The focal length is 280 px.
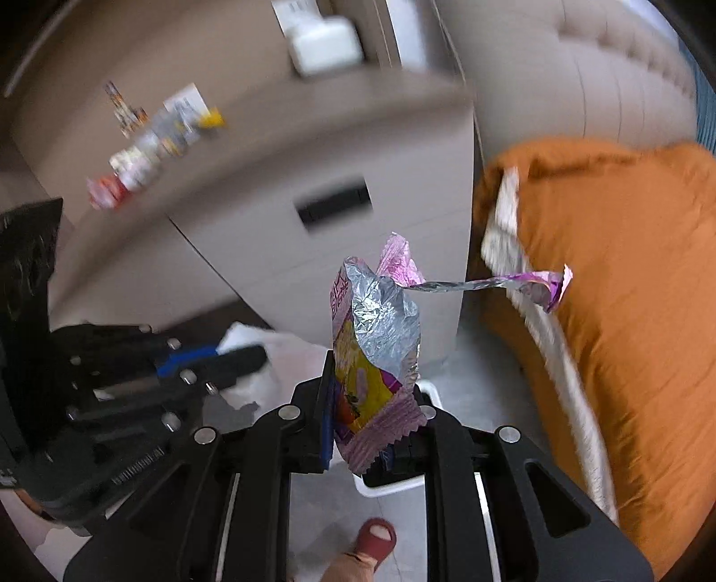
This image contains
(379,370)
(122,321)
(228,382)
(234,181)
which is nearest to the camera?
(379,370)

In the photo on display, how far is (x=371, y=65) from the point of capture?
0.812 feet

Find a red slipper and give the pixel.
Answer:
(375, 540)

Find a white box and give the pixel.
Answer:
(325, 45)

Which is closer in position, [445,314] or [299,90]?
[299,90]

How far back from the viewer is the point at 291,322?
369 millimetres

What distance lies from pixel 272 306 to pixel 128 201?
224mm

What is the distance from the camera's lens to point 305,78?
0.943 feet

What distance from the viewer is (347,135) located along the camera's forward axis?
0.612 feet

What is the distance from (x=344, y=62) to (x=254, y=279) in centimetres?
33.8

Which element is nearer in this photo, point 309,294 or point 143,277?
point 143,277

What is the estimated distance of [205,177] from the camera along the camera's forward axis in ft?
0.556

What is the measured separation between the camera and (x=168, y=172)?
0.202m

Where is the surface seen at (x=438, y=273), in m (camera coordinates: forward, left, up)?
(0.361, -0.111, 0.029)

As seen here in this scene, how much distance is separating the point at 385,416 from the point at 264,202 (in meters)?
0.205

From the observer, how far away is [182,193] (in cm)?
17.1

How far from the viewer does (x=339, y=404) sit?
0.286ft

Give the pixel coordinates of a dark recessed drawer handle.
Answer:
(334, 207)

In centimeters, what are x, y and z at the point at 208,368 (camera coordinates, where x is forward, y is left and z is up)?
(9.7, 6.0, -3.0)

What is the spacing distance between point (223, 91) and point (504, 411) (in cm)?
99.9
